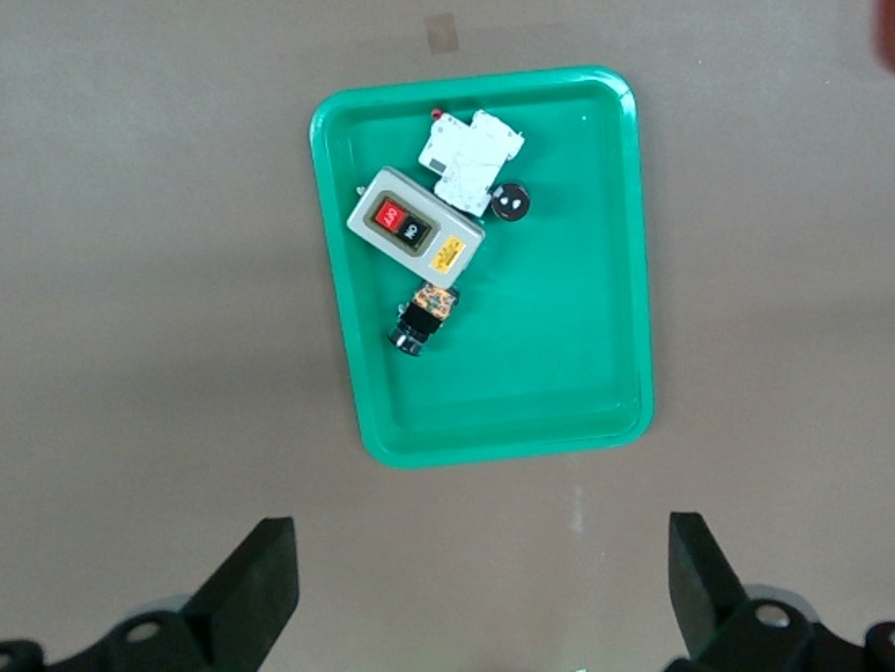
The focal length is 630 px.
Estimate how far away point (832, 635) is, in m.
0.11
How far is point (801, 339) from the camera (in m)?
0.59
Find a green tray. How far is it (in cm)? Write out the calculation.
Position in the image: (537, 370)
Opposite edges: (468, 79), (507, 456)
Apparent size = √((507 - 468)² + (456 - 79)²) = 379 px
Physical size ≈ 33.3 cm
Depth = focal length · physical size / apparent size = 630 · 33.3 / 379 = 55.4 cm
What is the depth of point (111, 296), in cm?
55.5
